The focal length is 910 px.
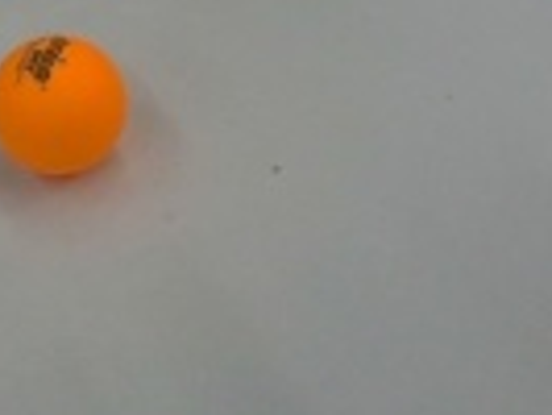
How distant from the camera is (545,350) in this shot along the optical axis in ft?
0.821

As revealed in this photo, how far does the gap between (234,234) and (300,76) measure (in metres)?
0.069

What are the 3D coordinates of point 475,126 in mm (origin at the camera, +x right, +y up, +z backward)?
(62, 26, -297)

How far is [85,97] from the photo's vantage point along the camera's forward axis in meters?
0.239

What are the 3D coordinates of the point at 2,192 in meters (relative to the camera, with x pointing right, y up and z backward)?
(-0.080, 0.004, -0.257)

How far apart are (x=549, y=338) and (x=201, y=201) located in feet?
0.329

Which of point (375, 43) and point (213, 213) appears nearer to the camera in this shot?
point (213, 213)

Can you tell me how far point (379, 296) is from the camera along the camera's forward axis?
0.254 m

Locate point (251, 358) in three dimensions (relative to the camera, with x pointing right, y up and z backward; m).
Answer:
(-0.007, -0.039, -0.236)

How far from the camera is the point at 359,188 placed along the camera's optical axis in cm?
27.6

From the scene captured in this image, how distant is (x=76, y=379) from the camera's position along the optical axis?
225mm

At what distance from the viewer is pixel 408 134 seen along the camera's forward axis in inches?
11.48

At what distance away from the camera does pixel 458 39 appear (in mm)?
322

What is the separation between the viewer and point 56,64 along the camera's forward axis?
238mm

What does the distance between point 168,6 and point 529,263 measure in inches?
5.76

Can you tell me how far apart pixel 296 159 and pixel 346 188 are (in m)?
0.018

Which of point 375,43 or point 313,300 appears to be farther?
point 375,43

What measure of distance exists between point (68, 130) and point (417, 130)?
11.3cm

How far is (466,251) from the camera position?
0.267 meters

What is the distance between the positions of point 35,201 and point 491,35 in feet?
0.554
